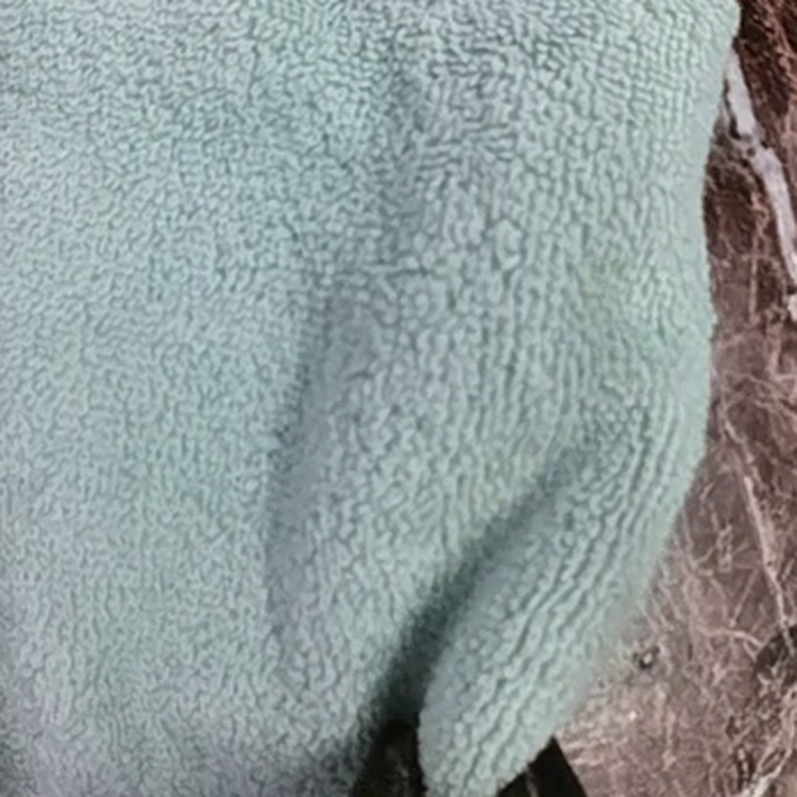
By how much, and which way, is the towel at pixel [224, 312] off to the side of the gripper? Left 30 mm
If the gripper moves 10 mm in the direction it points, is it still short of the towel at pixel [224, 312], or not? Yes
